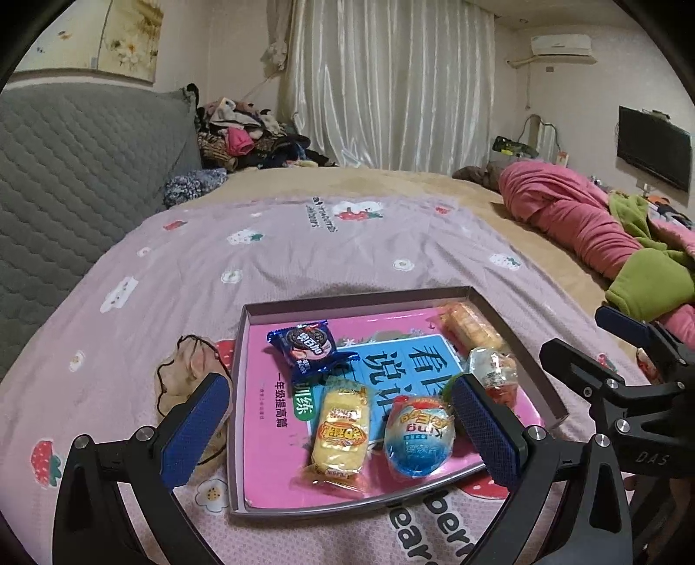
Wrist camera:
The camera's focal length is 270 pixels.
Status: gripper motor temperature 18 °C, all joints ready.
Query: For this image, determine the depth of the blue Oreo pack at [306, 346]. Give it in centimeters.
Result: 25.8 cm
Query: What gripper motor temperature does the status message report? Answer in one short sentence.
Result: The gripper motor temperature is 18 °C.
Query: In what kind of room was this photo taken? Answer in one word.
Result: Bedroom
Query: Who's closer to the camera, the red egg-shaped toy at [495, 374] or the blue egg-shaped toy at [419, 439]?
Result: the blue egg-shaped toy
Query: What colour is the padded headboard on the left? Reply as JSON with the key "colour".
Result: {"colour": "grey"}
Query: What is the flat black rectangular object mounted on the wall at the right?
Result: A television
